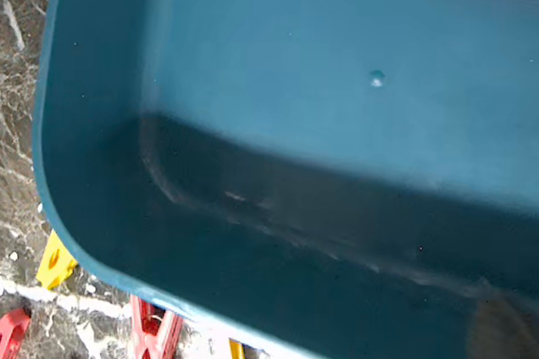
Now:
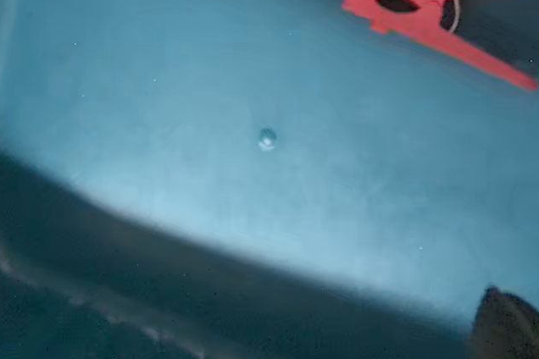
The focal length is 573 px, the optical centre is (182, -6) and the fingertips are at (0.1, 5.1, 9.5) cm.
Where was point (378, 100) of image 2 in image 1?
[464, 37]
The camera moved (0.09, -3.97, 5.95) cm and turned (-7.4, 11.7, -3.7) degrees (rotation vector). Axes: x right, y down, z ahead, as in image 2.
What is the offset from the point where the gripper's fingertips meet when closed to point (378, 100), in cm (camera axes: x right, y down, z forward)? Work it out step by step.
Match in image 1: (464, 37)
Lens distortion: small
Without the rotation = (464, 37) rotated by (7.4, -11.7, 3.7) degrees = (329, -25)
Shift in y = -25 − 100 = -125 px
Pixels from centre = -25 − (-6) = -19 px
Depth = (focal length × move down − pixels from centre × move ahead) ÷ shift = (573 × (-3.97) − (-19) × 5.95) ÷ (-125) = (-2274.81 − (-113.05)) ÷ (-125) = -2161.76 ÷ (-125) = 17.3 cm
Right of the camera ≈ 5.9 cm
Down from the camera ≈ 3.0 cm
Offset = (right, down, depth) − fingertips = (5.9, 3.0, 17.3) − (0.1, 5.1, 9.5) = (5.8, -2.1, 7.8) cm
Is that point where the fingertips would close? no
